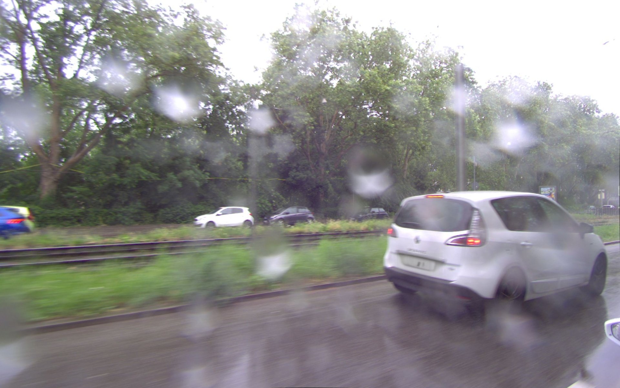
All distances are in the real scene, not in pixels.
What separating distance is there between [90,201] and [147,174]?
4.34 metres

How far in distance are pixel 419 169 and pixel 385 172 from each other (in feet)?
27.8

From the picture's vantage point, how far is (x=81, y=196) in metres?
21.0

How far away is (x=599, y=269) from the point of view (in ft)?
17.1

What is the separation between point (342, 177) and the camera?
34.1m

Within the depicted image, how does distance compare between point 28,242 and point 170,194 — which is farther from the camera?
point 170,194

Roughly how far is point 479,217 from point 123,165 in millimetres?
27407

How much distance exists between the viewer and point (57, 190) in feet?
75.1

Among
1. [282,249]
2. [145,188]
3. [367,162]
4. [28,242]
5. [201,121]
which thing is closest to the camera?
[282,249]

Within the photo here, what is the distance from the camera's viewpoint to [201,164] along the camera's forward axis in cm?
2658

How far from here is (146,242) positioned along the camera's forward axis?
10.8 m

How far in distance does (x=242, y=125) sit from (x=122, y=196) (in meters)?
10.6

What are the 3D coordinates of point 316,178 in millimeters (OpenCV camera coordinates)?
(360, -1621, 29856)

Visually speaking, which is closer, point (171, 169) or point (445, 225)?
point (445, 225)

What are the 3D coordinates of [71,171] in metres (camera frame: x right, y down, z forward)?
(-17.33, -1.68, 22.86)

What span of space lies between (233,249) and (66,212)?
20.6m

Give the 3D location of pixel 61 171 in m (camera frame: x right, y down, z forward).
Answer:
(-16.79, -1.61, 21.28)

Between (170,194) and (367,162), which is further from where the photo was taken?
(367,162)

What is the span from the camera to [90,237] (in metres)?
11.0

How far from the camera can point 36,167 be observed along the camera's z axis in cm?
2274

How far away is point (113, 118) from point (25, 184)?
34.4 feet

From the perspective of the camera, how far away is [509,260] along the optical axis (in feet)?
12.7

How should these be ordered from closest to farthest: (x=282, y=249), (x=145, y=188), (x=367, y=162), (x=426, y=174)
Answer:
(x=282, y=249) → (x=145, y=188) → (x=367, y=162) → (x=426, y=174)
